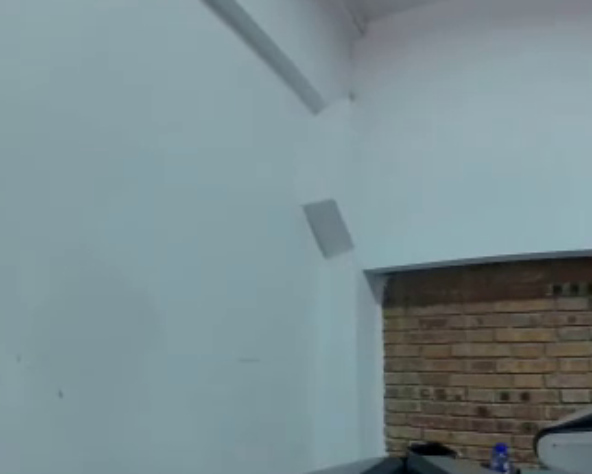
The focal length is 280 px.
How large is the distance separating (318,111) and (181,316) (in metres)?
1.11

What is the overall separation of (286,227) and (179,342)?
1.877ft

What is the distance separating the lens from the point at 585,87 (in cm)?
82.8

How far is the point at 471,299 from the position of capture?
3.229ft

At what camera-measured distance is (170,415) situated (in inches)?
24.34

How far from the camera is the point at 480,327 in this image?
91.8cm

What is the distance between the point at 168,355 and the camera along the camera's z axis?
2.211ft

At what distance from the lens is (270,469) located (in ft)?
2.46

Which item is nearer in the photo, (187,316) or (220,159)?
(187,316)

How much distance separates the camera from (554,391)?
627mm

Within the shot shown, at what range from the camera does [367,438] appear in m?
0.94

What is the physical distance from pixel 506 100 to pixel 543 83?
0.21 m

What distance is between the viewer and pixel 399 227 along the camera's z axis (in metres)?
1.14

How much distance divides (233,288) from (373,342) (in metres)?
0.65

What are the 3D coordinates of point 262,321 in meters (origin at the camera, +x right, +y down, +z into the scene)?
(-0.118, 0.272, 0.927)

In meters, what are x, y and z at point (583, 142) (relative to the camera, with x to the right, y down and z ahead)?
(1.082, -0.495, 0.767)

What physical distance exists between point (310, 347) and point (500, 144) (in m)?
1.17

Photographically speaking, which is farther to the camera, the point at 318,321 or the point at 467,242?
the point at 318,321

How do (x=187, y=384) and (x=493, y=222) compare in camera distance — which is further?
(x=493, y=222)

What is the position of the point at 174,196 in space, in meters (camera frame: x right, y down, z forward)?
(-0.325, -0.115, 0.800)

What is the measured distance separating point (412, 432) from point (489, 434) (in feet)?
1.15
